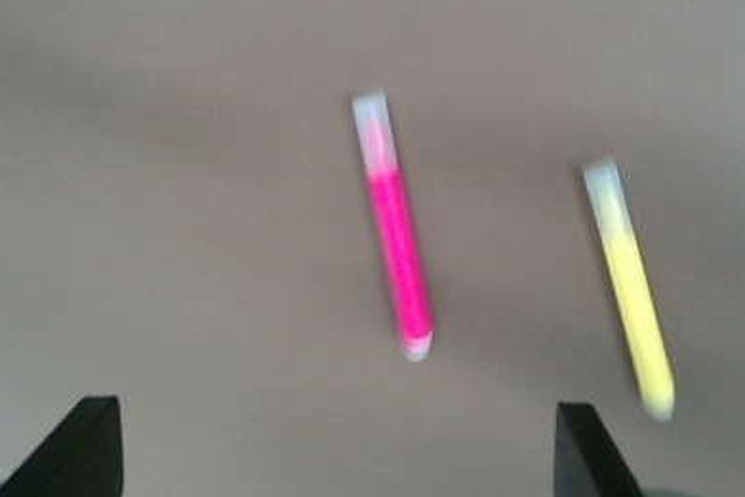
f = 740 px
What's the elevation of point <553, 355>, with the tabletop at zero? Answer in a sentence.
Measured up from the tabletop, point <553, 355> is at 0mm.
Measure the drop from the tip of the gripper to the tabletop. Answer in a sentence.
To bring its tips level with the tabletop, the hand must descend 193mm.
